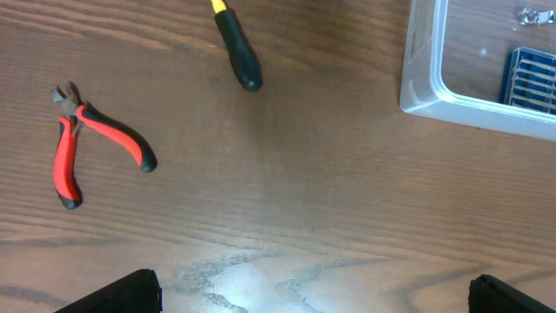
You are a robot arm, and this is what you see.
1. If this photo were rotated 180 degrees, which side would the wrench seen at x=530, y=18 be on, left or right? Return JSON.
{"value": "left"}
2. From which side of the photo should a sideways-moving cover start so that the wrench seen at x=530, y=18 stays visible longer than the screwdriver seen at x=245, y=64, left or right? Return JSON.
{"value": "left"}
